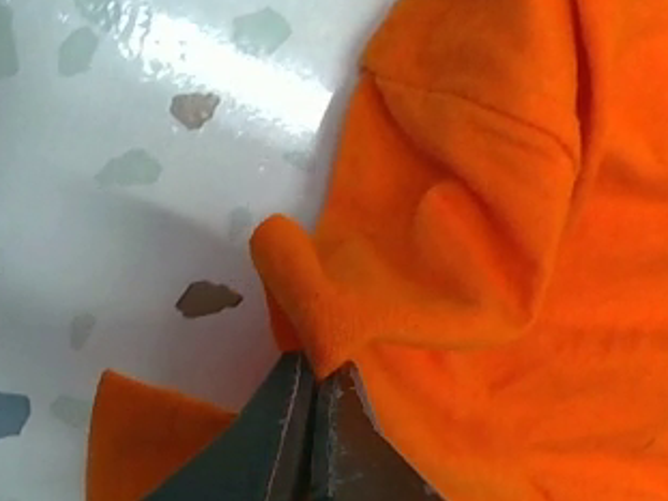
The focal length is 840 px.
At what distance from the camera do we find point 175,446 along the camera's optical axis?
16.2cm

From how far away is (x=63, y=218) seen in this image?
0.609 ft

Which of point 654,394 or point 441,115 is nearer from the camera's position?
point 441,115

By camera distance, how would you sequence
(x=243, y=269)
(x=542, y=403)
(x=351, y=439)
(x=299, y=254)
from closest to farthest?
(x=351, y=439) < (x=299, y=254) < (x=243, y=269) < (x=542, y=403)

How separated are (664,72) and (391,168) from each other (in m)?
0.08

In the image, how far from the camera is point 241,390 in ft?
0.68

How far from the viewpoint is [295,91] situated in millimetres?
199

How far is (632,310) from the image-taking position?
23.0 cm

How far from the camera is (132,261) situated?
0.630 ft

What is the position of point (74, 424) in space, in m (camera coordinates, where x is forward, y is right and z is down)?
(0.194, -0.059, 0.040)

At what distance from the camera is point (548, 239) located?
189 millimetres

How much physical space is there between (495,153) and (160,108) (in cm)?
7.6

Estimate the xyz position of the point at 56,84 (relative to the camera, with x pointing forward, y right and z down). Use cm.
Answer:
(18.1, -5.9, -3.6)

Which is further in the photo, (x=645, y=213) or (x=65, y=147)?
(x=645, y=213)

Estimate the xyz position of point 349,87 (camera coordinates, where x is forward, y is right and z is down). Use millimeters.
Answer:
(203, 4, -40)

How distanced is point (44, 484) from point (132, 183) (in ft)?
0.23

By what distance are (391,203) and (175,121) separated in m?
0.05

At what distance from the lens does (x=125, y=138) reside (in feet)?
0.61

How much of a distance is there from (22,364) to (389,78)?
105mm

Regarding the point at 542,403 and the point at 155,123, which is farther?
the point at 542,403

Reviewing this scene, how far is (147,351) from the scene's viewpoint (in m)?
0.20

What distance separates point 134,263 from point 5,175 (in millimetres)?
33

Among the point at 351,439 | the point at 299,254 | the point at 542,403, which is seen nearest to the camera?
the point at 351,439
